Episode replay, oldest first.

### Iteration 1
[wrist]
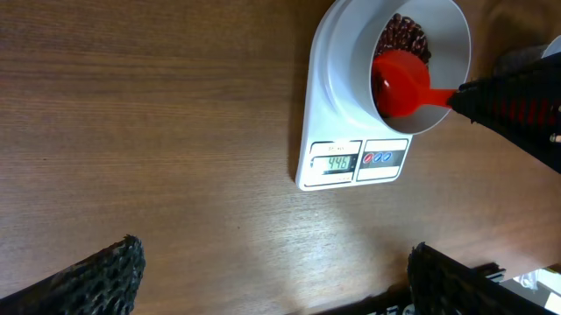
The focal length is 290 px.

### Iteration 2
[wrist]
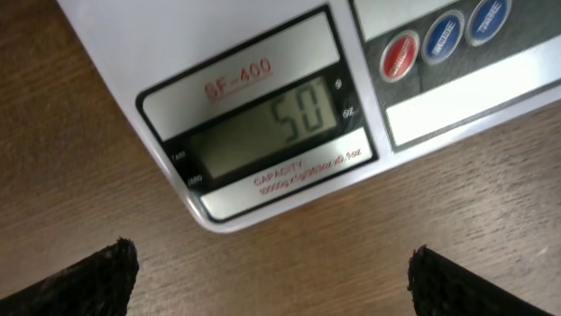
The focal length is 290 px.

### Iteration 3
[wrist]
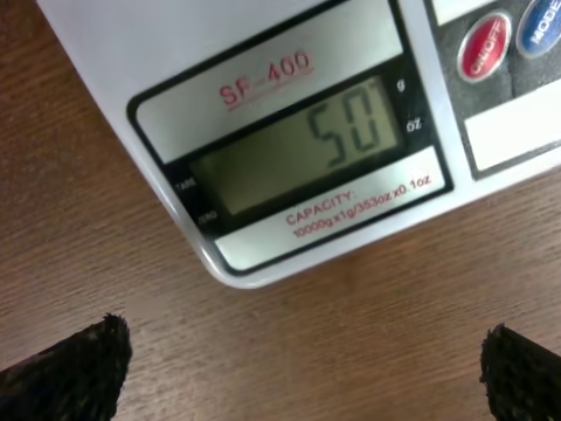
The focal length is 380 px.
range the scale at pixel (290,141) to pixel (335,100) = 1.5 centimeters
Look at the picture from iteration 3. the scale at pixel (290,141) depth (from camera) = 9.6 centimeters
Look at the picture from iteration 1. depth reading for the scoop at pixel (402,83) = 23.7 centimeters
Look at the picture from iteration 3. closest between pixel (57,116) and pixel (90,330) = pixel (90,330)
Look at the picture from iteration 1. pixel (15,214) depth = 23.4 centimeters
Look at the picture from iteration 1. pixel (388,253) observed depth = 44.5 centimeters
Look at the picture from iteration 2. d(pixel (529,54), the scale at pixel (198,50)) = 10.7 centimeters
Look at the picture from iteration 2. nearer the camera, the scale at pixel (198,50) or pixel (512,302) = pixel (512,302)
